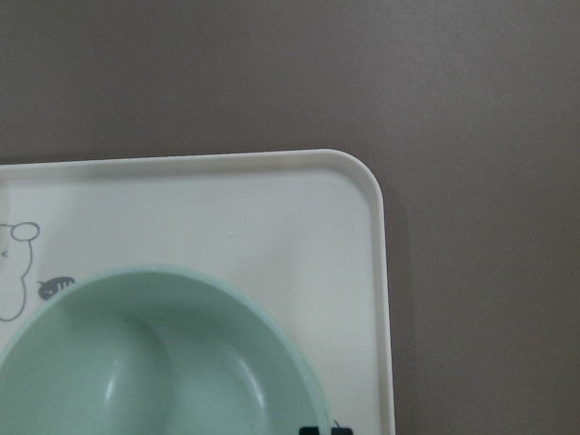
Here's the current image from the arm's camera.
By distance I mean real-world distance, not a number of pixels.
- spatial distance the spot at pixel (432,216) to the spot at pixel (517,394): 0.114 m
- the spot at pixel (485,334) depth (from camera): 0.257 m
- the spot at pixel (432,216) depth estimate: 0.265 m
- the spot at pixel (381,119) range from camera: 0.272 m
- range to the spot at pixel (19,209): 0.281 m
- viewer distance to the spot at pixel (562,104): 0.265 m
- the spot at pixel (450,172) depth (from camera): 0.266 m
